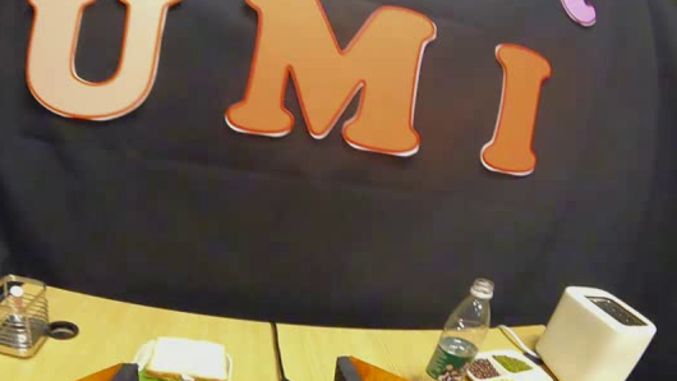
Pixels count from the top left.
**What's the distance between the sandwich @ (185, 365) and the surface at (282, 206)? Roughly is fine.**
approx 362 mm

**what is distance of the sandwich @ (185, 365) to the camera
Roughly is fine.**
That's 465 mm.

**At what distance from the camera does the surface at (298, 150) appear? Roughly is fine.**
The surface at (298, 150) sits about 709 mm away.

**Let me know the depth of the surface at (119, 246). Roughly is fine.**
680 mm from the camera.

